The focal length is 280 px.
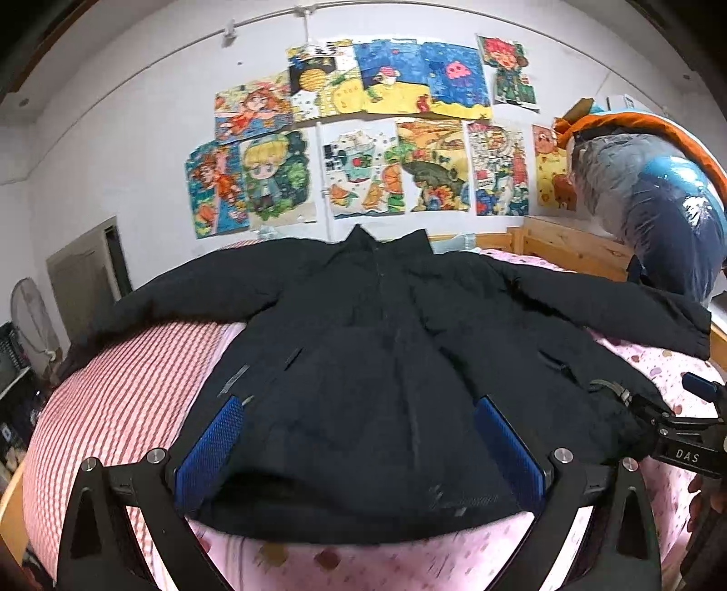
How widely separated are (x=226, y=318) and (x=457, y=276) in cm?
44.0

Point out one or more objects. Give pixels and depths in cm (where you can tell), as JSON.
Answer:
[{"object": "bed", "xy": [136, 363], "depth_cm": 27.1}, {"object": "black padded jacket", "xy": [363, 363]}]

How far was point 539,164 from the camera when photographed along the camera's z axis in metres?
0.868

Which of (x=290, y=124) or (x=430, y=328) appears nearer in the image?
(x=430, y=328)

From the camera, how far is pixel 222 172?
0.857 metres

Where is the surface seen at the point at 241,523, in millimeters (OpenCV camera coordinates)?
(-81, 141, 140)

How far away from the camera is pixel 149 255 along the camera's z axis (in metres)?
0.968

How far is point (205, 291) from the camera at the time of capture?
0.394m

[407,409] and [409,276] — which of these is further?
[409,276]

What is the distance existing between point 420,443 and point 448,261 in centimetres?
48.3

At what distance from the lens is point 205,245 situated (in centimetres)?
97.2

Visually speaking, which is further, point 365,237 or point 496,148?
point 496,148

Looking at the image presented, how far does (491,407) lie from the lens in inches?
3.83

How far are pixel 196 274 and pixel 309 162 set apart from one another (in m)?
0.665

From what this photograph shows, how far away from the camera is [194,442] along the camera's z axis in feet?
0.236

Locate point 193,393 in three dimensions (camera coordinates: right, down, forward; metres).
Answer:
(-0.187, 0.086, 0.268)

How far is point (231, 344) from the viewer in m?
0.332

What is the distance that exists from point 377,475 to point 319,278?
0.425m
